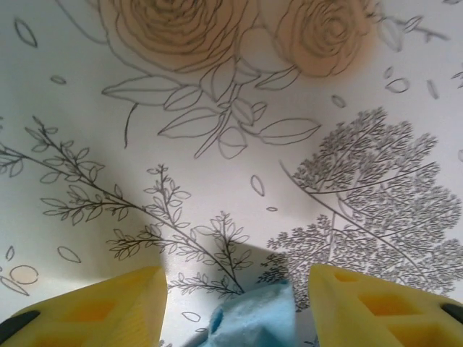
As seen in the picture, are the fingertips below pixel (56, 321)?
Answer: no
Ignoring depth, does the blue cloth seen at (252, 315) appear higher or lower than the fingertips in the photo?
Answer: lower
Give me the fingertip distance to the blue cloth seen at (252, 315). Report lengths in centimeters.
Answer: 1.8 centimeters
